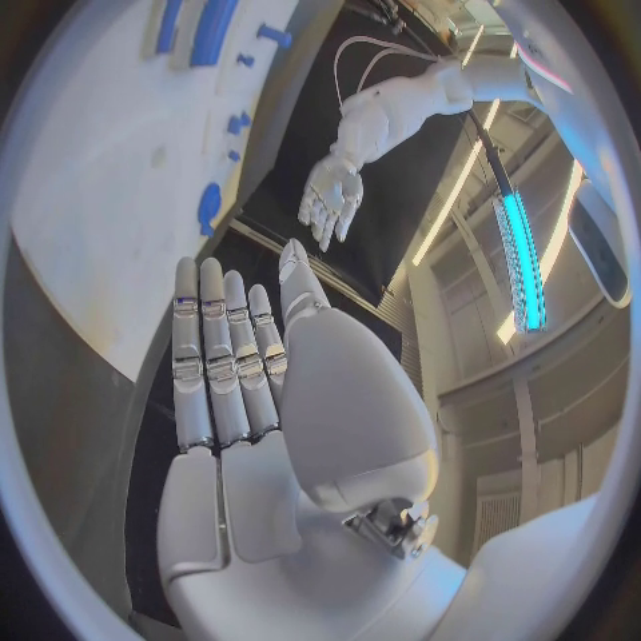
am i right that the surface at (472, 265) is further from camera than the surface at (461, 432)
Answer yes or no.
Yes
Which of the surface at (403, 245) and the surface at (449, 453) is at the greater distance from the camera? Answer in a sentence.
In terms of distance to the camera, between the surface at (403, 245) and the surface at (449, 453) the larger belongs to the surface at (449, 453).
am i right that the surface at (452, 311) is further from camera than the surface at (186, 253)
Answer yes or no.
Yes
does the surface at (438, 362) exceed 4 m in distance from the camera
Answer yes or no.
No
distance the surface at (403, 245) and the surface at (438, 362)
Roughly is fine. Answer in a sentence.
From the surface at (403, 245) to the surface at (438, 362) it is 1.4 m.
